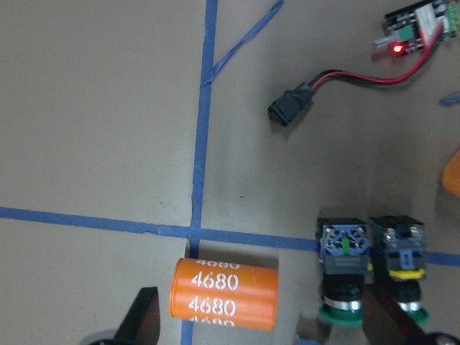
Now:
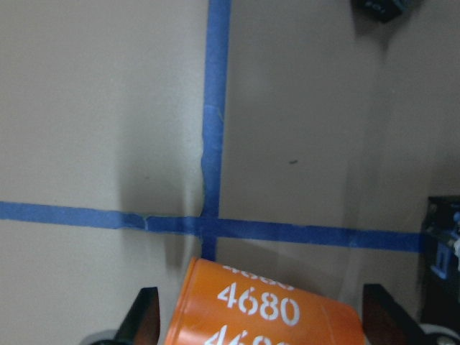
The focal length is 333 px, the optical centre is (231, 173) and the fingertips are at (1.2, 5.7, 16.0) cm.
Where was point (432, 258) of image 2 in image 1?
[318, 253]
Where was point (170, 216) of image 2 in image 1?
[173, 226]
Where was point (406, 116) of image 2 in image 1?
[300, 172]
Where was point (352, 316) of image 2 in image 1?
[271, 277]
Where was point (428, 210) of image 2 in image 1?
[317, 226]
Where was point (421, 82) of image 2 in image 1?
[306, 155]
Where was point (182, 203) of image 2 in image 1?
[180, 219]
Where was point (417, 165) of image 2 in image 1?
[309, 200]
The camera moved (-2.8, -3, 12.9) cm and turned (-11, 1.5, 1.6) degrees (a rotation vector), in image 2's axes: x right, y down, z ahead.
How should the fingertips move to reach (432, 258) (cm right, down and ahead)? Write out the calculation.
Match in image 1: (318, 253)
Lens distortion: small
Without the rotation = (318, 253) rotated by (11, -1.5, -1.6) degrees = (308, 185)
Disparity in x = 308 - 432 = -124 px
Pixels from centre = 308 - 231 = 77 px
Depth = (focal length * move right - pixels from centre * move ahead) / disparity = (333 * (-2.8) - 77 * 12.9) / (-124) = (-932.4 - 993.3) / (-124) = -1925.7 / (-124) = 15.5 cm
Right of the camera = (x - centre x) * depth / focal length = (432 - 231) * 15.5 / 333 = 9.4 cm
Down from the camera = (y - centre y) * depth / focal length = (258 - 173) * 15.5 / 333 = 4.0 cm
Offset = (right, down, depth) - fingertips = (9.4, 4.0, 15.5) - (1.2, 5.7, 16.0) = (8.2, -1.7, -0.5) cm
Would closing now pinch that exact spot? no
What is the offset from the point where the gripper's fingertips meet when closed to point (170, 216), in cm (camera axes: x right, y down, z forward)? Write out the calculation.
Match in image 1: (173, 226)
Lens distortion: small
Without the rotation = (173, 226) rotated by (11, -1.5, -1.6) degrees = (165, 163)
Disparity in y = 163 - 216 = -53 px
Pixels from centre = 163 - 173 = -10 px
Depth = (focal length * move down - pixels from centre * move ahead) / disparity = (333 * (-3) - (-10) * 12.9) / (-53) = (-999 - (-129)) / (-53) = -870 / (-53) = 16.4 cm
Right of the camera = (x - centre x) * depth / focal length = (170 - 231) * 16.4 / 333 = -3.0 cm
Down from the camera = (y - centre y) * depth / focal length = (216 - 173) * 16.4 / 333 = 2.1 cm
Offset = (right, down, depth) - fingertips = (-3.0, 2.1, 16.4) - (1.2, 5.7, 16.0) = (-4.2, -3.6, 0.4) cm
Would closing now pinch that exact spot? no
